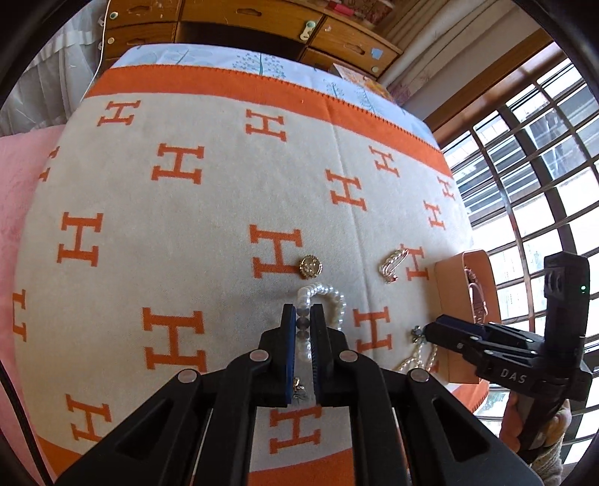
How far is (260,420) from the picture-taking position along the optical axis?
141 mm

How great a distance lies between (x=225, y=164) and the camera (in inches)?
7.54

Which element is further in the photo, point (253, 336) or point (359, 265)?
point (359, 265)

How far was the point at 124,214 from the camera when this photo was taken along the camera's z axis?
5.64 inches

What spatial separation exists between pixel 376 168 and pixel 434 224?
0.410 feet

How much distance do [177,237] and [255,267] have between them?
66 millimetres

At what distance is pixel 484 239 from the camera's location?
0.614 metres

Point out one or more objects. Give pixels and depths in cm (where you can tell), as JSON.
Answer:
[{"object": "pink cushion", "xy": [18, 209]}, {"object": "wooden drawer cabinet", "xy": [262, 22]}, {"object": "gold round brooch", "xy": [310, 267], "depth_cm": 19.2}, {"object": "barred window", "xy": [531, 179]}, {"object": "pearl bracelet", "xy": [330, 300]}]

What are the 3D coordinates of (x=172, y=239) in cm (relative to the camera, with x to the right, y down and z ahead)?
(-9.6, -1.1, 15.6)

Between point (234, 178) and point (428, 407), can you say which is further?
point (234, 178)

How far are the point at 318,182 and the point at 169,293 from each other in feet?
0.568

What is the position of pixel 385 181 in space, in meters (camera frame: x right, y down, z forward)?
(0.115, -0.096, 0.278)

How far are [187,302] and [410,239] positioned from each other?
25.6cm

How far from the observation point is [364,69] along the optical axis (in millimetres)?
685

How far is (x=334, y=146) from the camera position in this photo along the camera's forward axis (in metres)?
0.259

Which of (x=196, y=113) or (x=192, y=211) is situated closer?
(x=192, y=211)

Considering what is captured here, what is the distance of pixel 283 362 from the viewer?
2.94 inches

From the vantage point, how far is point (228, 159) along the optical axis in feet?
0.640
